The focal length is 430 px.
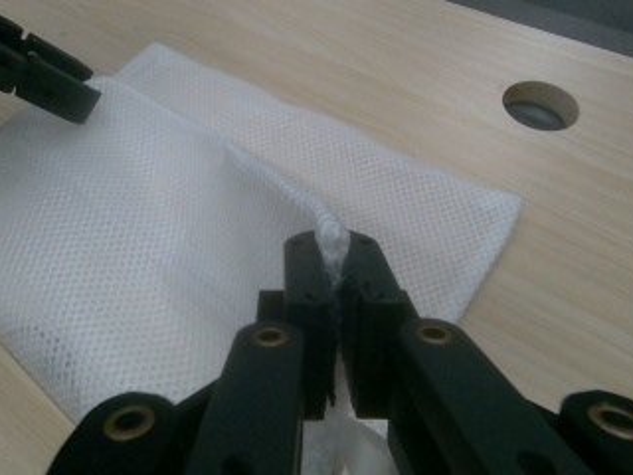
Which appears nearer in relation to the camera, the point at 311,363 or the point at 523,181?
the point at 311,363

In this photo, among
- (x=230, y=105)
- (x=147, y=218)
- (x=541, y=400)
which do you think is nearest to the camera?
(x=541, y=400)

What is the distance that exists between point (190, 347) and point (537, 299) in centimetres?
17.7

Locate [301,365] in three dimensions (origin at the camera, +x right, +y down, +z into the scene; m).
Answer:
(-0.003, 0.021, 0.069)

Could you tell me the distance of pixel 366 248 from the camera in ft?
0.385

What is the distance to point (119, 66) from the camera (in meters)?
0.328

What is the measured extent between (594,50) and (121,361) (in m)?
0.371

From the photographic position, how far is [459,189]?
0.259 m

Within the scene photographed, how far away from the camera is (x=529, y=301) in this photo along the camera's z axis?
0.227m

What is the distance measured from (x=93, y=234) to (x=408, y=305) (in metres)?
0.212

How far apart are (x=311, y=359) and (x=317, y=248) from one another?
0.040 metres

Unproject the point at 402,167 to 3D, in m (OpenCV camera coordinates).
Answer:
(0.052, -0.043, 0.268)

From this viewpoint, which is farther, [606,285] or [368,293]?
[606,285]

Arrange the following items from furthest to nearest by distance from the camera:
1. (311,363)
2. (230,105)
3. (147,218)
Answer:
(230,105), (147,218), (311,363)

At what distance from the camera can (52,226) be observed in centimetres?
24.0

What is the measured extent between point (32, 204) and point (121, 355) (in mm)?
116

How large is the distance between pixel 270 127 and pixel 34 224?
0.156 metres

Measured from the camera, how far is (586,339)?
8.55 inches

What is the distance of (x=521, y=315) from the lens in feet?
0.734

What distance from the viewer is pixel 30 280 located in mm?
225

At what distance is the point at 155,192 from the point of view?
25.3 cm

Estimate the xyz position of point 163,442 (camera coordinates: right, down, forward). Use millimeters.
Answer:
(-20, 27, 55)

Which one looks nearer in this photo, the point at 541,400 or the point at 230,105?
the point at 541,400
